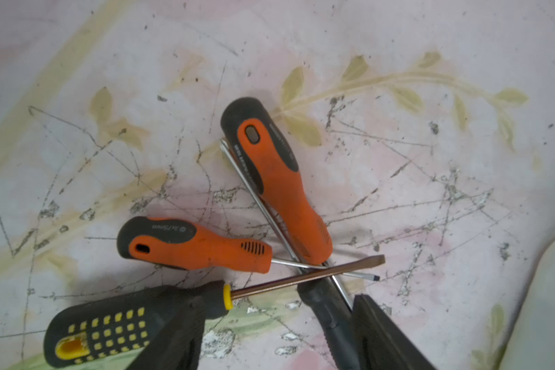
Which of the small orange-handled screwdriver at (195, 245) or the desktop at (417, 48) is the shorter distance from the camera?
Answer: That's the small orange-handled screwdriver.
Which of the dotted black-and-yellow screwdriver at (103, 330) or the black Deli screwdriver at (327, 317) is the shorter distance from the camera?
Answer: That's the dotted black-and-yellow screwdriver.
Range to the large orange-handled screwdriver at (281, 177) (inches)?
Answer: It's 5.0 inches away.
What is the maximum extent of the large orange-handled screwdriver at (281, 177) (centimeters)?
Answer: I make the large orange-handled screwdriver at (281, 177) about 10.2 centimeters.
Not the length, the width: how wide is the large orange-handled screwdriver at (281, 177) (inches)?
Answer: Around 1.0 inches across.
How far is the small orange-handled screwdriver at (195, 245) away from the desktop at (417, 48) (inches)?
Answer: Around 7.5 inches.
